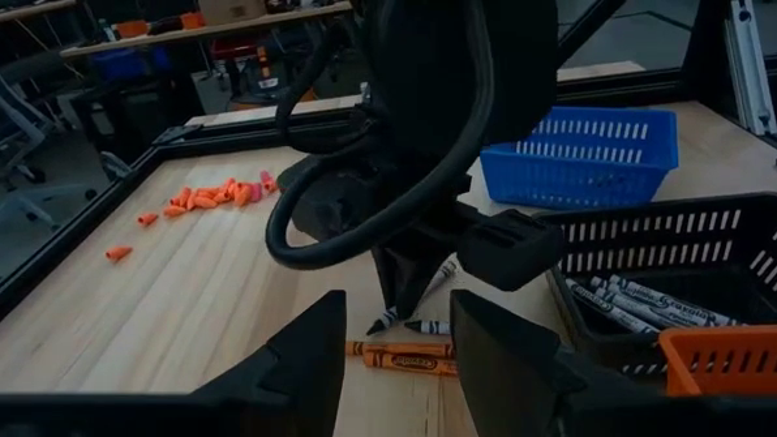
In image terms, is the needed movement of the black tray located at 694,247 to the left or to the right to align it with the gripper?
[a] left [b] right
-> [a]
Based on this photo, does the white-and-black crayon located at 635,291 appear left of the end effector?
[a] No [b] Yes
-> [a]
